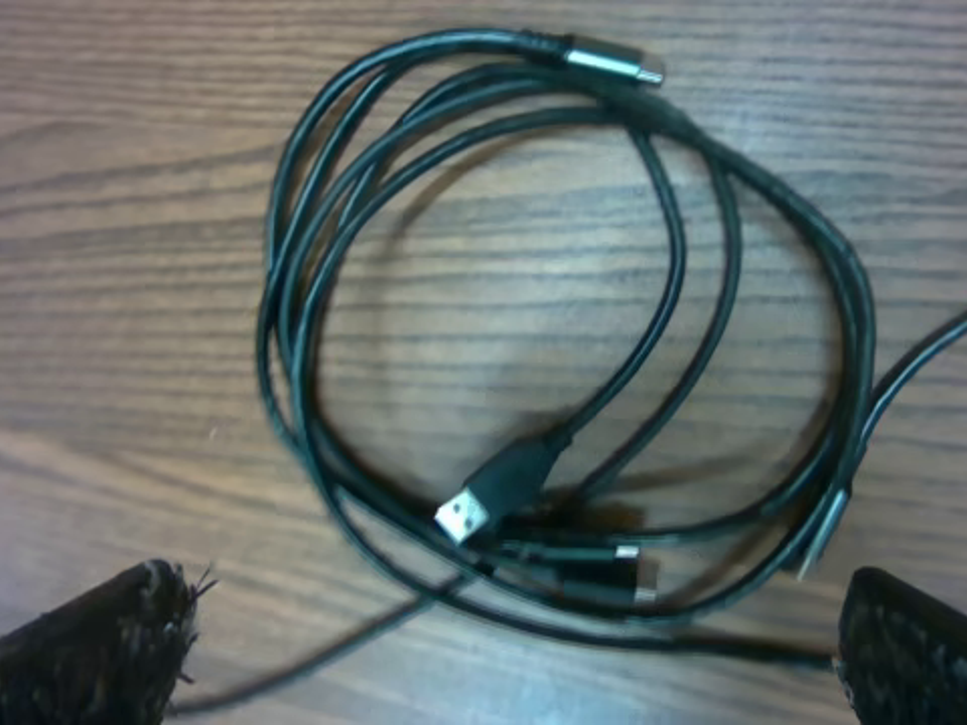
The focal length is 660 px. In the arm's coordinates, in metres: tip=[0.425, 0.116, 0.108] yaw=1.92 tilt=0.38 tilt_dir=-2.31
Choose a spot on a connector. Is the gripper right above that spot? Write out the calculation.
Connector: at (593, 53)
Going straight down, the gripper lands at: (592, 435)
Error right in the image: about -0.001 m
Error up in the image: about 0.115 m
Image right, in the arm's axes = (cos(yaw), sin(yaw)) = (cos(1.92), sin(1.92)) = (-0.342, 0.940)
Image up, in the arm's axes = (-sin(yaw), cos(yaw)) = (-0.940, -0.342)
Move = error right * image right + error up * image up = -0.001 * (-0.342, 0.940) + 0.115 * (-0.940, -0.342) = (-0.108, -0.040) m
New position = tip + move = (0.425, 0.116) + (-0.108, -0.040) = (0.317, 0.076) m
Length of the move = sqrt((-0.108)^2 + (-0.040)^2) = 0.115 m
Lined up (within 0.02 m)? 0.115 >= 0.02, so no
